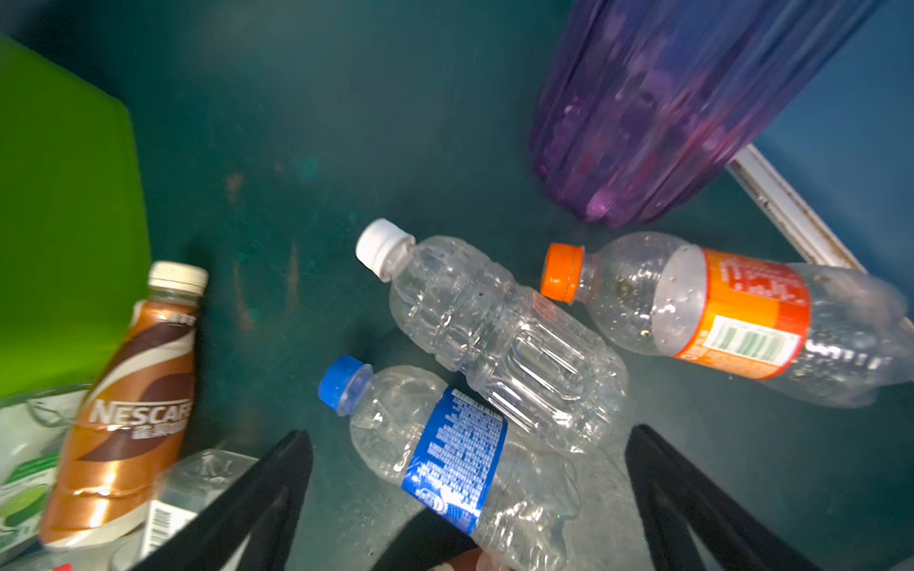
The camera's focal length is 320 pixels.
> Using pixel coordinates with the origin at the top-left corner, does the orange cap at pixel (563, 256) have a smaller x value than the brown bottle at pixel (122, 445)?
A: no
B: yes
A
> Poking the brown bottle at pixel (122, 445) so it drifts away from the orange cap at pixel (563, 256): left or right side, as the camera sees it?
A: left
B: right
B
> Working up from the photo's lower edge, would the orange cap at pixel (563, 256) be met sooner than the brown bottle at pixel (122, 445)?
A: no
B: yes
A
